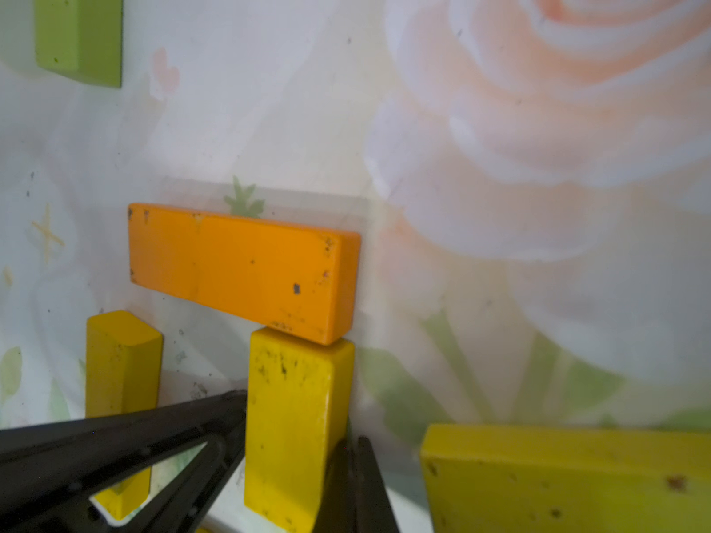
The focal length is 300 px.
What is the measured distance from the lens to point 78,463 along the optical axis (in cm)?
7.5

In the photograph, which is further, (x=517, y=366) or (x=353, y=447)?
(x=353, y=447)

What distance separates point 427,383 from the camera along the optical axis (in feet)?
0.282

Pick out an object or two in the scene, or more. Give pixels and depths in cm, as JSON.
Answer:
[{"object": "green block", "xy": [80, 41], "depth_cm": 11.0}]

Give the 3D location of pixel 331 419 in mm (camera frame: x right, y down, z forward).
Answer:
(-7, 42, 86)

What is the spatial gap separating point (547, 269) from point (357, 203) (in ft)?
0.168

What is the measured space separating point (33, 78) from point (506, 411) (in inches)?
9.60

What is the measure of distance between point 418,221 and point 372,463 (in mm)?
62

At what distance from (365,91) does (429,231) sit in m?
0.040

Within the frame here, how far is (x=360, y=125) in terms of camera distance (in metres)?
0.085

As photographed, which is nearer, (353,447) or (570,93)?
(570,93)

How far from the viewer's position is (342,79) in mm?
85

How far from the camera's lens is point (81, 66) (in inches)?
4.40

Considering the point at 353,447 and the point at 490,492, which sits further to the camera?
the point at 353,447

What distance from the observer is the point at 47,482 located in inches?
2.77

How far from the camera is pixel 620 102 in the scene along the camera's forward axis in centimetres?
6.2

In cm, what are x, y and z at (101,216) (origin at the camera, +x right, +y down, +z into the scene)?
(-11.8, -2.1, 13.9)

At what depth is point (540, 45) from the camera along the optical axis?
0.067 meters
